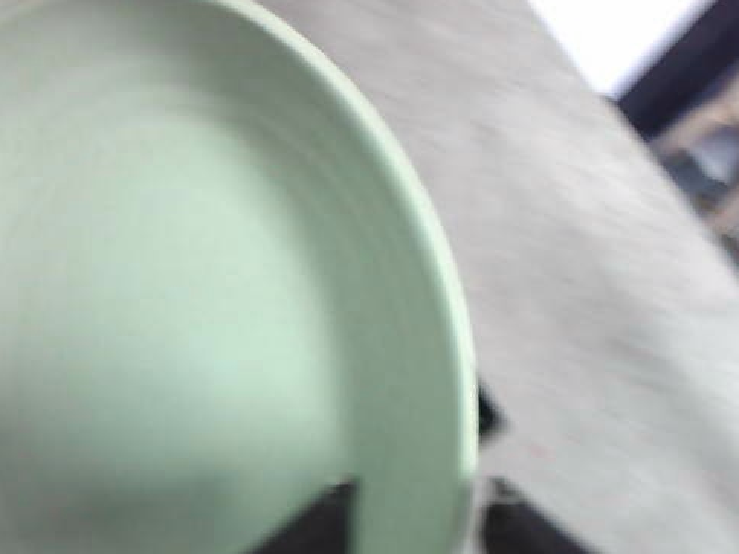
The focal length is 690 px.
Q1. Quick check: fingertips to the green plate @ <197, 318>, along the approach axis, how far? (in centimetres) Roughly is fine.
A1. 5 centimeters

Q2. Should the TCP slide left or right to align with the green plate @ <197, 318>?
A2. left

